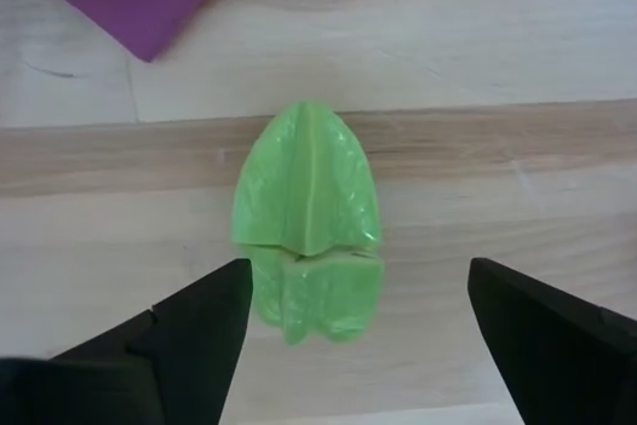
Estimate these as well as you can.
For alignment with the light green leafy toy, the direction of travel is left.
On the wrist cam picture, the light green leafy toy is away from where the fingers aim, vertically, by 1.4 centimeters up.
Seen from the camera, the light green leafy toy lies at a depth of 11.0 centimeters.
